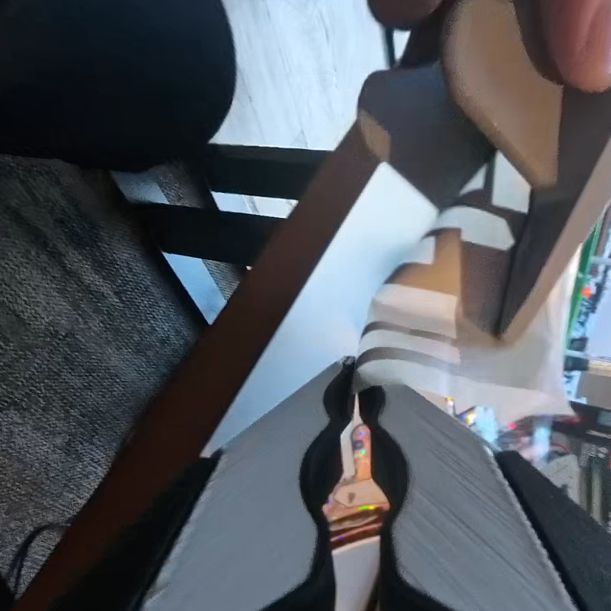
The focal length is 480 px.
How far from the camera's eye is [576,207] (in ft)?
0.407

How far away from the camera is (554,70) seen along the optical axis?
126mm

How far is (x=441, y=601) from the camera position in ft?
0.191

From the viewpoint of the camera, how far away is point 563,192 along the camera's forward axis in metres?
0.126

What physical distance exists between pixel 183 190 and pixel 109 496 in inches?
38.30

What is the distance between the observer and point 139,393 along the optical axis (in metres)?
1.039

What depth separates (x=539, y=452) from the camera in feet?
2.483

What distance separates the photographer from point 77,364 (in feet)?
2.999

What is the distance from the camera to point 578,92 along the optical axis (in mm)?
126

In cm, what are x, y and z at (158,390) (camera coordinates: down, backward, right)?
(20.3, -108.1, -31.6)

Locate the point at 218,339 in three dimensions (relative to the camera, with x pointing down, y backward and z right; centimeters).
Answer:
(1.8, -20.9, -3.5)

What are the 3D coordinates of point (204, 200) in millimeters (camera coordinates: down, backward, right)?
(-199, -1139, -205)

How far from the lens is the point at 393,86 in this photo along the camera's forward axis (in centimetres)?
15.7
